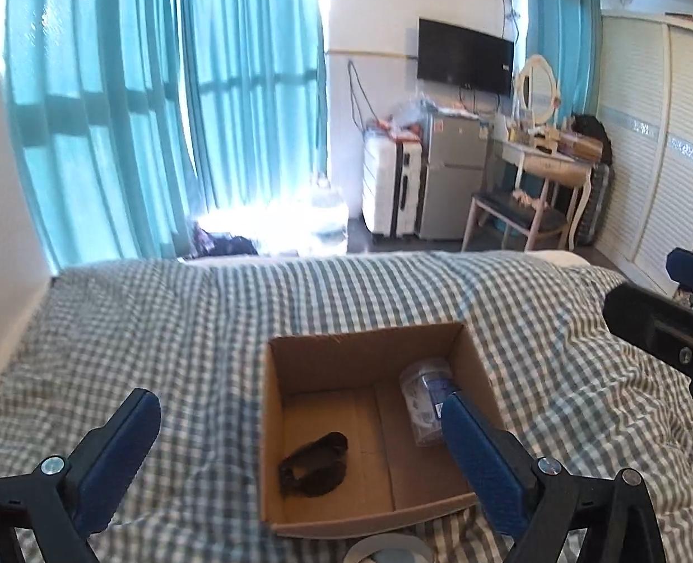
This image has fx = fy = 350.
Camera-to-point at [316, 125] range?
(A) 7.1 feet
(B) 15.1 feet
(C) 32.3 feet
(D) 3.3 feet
A
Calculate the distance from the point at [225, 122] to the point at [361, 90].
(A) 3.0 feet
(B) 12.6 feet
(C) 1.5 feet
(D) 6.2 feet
A
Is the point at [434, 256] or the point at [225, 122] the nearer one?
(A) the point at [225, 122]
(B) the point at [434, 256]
B
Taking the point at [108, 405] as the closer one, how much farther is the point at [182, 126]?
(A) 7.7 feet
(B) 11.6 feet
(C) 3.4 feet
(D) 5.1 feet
D
